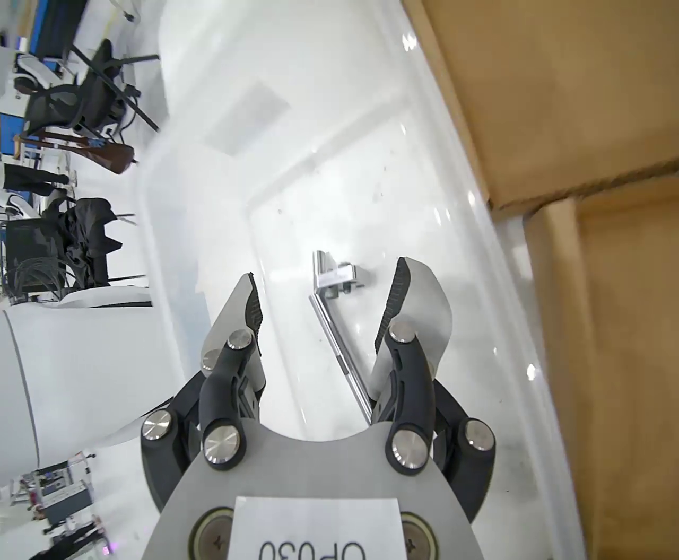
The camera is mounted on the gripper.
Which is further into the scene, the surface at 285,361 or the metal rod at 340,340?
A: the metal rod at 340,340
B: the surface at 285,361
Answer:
B: the surface at 285,361
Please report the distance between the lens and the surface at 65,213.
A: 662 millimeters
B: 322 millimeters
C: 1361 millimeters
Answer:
C: 1361 millimeters
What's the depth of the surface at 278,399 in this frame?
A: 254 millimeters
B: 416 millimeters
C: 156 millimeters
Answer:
A: 254 millimeters
